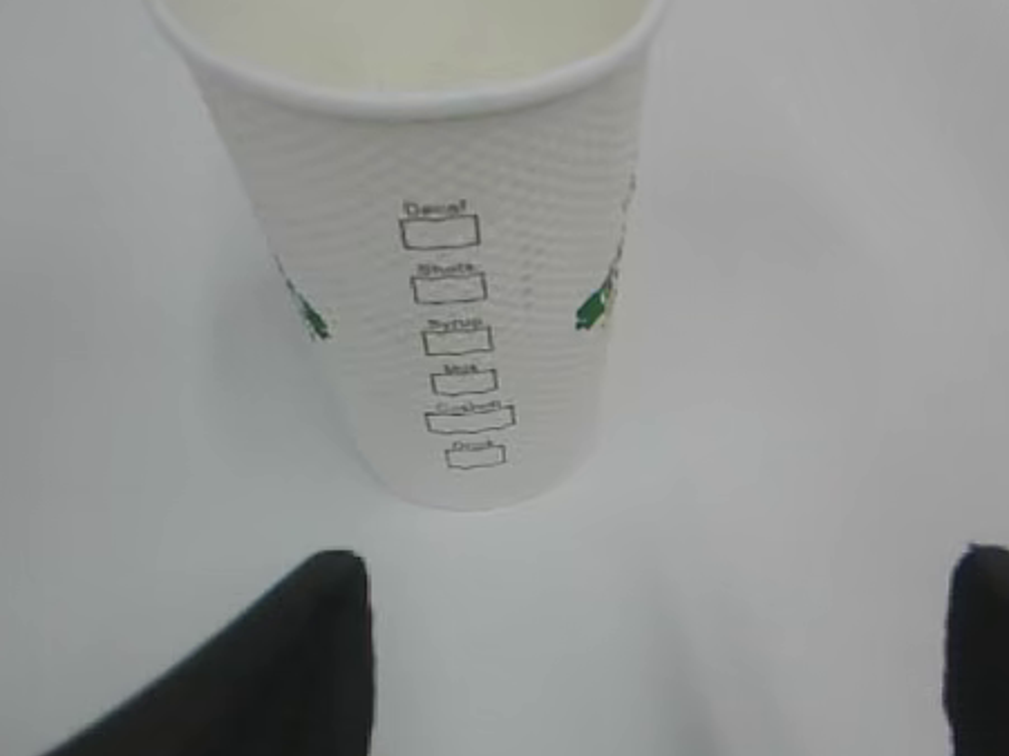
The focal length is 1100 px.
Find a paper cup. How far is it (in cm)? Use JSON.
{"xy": [426, 175], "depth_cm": 16.4}
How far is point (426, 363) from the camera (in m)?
0.20
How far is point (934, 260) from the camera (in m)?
0.31
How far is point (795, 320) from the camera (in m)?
0.29
